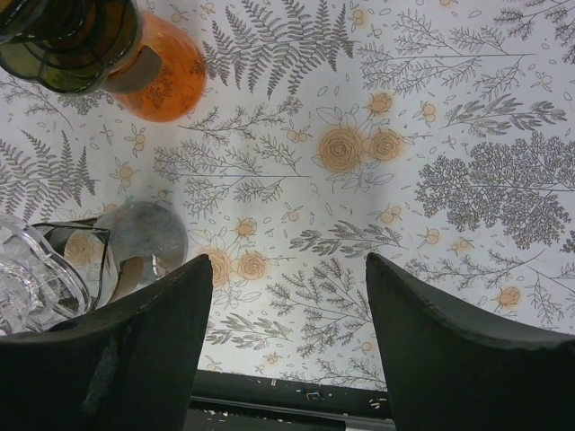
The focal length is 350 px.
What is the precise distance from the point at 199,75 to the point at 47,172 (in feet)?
0.61

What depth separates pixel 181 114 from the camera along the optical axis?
1.103 ft

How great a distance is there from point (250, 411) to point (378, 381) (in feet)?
0.45

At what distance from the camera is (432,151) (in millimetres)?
327

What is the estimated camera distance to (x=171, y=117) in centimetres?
33.4

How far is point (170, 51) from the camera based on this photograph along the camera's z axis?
0.30m

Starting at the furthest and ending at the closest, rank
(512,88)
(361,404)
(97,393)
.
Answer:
(361,404)
(512,88)
(97,393)

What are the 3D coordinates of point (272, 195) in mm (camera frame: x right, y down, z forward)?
(-18, -23, 341)

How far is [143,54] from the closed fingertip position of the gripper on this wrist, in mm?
191

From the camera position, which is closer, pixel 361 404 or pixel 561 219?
pixel 561 219

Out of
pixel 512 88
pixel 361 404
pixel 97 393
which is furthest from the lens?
pixel 361 404

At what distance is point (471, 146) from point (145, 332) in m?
0.33

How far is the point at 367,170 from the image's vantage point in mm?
333

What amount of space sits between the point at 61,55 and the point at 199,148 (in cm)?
14.5

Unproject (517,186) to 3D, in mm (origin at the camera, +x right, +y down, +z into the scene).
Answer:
(211, -31, 324)

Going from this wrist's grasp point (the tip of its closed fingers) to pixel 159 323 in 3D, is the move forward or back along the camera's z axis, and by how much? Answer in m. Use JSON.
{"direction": "back", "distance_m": 0.058}

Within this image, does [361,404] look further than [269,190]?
Yes

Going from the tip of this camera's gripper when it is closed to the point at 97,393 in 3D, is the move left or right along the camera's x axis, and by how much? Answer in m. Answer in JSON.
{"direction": "left", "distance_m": 0.033}

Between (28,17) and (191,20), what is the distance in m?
0.22

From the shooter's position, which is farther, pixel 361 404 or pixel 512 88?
pixel 361 404

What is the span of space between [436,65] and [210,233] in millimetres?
265

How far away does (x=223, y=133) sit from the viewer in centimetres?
34.0

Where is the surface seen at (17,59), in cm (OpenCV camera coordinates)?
(-16.6, -9.7, 21.1)

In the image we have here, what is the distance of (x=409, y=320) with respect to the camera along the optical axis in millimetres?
96

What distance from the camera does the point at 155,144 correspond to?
34.5cm

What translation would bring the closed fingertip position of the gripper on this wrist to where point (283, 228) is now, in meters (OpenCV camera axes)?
(-0.006, -0.010, 0.194)

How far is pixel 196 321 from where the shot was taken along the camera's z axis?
0.406ft
